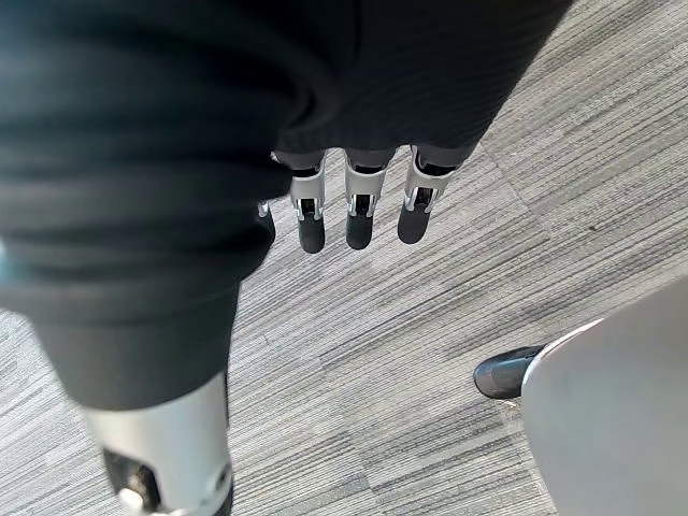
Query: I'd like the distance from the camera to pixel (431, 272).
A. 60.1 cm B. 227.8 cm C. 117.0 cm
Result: A
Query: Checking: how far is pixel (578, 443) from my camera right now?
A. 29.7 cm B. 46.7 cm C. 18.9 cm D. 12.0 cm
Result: C
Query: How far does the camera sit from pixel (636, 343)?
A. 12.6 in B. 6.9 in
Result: B
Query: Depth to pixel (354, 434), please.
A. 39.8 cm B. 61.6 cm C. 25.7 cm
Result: B
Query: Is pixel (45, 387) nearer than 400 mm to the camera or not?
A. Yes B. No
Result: B
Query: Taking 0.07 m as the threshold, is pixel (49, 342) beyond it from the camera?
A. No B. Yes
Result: A
